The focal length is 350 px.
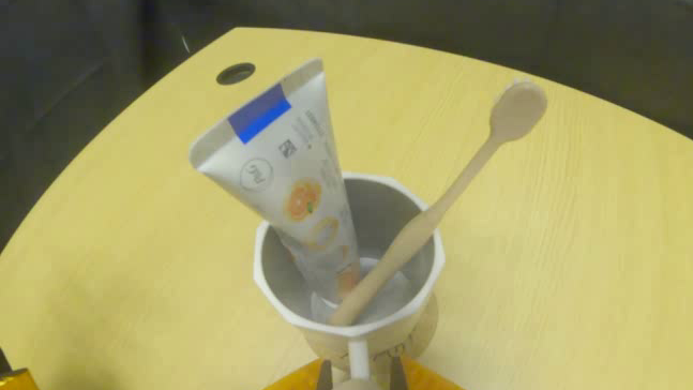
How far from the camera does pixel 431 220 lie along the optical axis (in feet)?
0.41

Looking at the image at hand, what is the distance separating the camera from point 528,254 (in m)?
0.24

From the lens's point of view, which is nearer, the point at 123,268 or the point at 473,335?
the point at 473,335

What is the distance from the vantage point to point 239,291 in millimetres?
246

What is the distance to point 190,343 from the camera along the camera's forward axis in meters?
0.22

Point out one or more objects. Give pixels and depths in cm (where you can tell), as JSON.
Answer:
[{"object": "tabletop", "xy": [617, 267], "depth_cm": 21.7}, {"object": "toothbrush", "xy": [440, 208]}, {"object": "coaster", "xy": [413, 340]}, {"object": "toothpaste", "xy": [290, 165]}, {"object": "cup", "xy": [389, 295]}]

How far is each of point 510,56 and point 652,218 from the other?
0.32m

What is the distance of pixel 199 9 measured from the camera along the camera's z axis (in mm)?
695

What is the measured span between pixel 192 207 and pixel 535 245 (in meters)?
0.31

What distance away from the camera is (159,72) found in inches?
33.13

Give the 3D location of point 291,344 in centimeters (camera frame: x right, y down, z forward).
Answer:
(-3.9, 11.7, 21.6)

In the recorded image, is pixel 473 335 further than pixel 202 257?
No

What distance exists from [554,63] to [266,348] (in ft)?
1.67

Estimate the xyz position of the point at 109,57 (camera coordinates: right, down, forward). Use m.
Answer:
(-0.592, -0.395, 0.643)

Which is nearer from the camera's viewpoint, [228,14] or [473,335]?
[473,335]

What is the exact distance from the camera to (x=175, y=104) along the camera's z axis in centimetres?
42.5

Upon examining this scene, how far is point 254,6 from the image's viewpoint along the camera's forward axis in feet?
2.00

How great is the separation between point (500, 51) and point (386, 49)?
168mm
